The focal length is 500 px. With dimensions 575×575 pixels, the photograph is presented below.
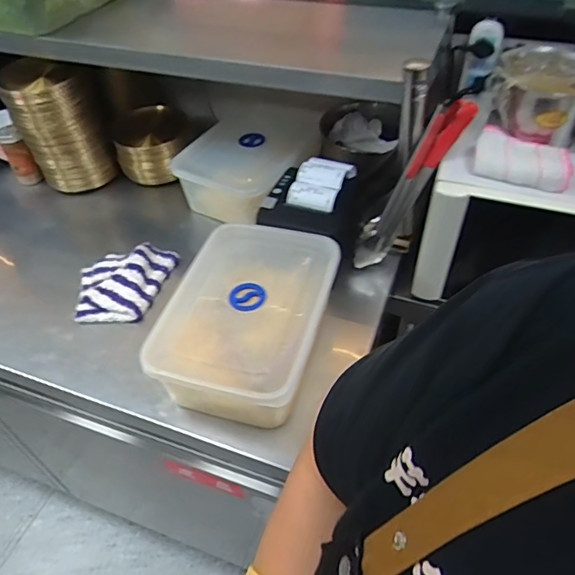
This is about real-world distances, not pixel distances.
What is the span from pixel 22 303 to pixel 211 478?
0.457m

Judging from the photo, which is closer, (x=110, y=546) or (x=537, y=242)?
(x=537, y=242)

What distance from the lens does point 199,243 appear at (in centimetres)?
106.6

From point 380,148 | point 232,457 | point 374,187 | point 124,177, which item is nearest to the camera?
point 232,457

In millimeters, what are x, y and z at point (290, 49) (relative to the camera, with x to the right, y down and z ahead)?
(5, -398, 836)

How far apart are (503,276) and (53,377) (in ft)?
2.342

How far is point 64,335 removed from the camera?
0.834 meters

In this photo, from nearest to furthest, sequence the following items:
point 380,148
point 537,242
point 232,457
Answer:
point 232,457, point 537,242, point 380,148

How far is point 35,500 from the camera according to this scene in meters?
1.466

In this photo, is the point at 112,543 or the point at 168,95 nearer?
the point at 168,95

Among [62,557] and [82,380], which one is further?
[62,557]

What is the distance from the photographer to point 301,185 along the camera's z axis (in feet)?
2.831

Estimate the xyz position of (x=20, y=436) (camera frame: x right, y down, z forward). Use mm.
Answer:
(-597, 334, 1120)

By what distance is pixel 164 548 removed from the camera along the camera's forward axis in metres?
1.331

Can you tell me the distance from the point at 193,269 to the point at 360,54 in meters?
0.395

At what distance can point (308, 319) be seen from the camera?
27.67 inches

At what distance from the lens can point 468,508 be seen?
218 millimetres

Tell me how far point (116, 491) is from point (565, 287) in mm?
1230

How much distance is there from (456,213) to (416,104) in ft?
0.657

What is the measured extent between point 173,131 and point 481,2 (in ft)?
2.290

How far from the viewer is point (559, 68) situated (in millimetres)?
744

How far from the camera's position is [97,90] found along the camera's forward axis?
1.079m

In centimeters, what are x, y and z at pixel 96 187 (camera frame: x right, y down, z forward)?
(-43.4, -22.8, 113.6)
